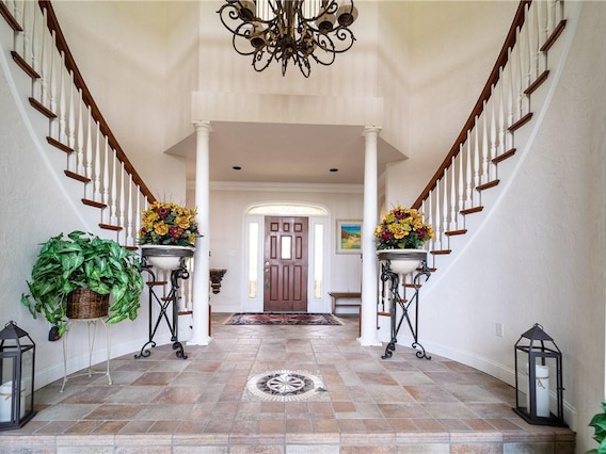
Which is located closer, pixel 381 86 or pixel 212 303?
pixel 381 86

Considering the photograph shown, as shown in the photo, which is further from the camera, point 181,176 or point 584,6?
point 181,176

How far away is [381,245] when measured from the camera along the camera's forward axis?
3667 mm

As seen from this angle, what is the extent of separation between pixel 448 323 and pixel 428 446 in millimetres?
1698

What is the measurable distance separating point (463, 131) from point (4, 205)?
370 centimetres

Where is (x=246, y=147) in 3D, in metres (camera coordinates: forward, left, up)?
(4.80, 0.75, 1.07)

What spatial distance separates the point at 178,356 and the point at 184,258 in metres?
0.93

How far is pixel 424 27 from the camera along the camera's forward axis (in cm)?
471

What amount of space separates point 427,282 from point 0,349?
11.3 ft

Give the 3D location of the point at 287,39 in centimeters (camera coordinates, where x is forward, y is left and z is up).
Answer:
(250, 11, 131)

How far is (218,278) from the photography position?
21.7 ft

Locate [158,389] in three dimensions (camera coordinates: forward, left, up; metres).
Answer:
(2.56, 1.04, -1.17)

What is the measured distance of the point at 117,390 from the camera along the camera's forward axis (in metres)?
2.53

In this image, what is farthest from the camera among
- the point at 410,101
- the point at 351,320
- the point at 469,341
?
the point at 351,320

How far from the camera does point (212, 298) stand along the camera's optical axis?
6.82 meters

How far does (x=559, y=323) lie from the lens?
221cm

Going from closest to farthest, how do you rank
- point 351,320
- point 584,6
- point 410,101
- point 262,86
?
point 584,6 < point 262,86 < point 410,101 < point 351,320

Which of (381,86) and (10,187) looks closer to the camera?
(10,187)

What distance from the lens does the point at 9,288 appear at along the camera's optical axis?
223cm

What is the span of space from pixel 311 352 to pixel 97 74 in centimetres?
380

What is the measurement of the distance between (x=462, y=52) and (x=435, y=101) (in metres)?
0.61

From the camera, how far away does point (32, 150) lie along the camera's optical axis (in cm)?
245

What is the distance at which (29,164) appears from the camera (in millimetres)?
2418
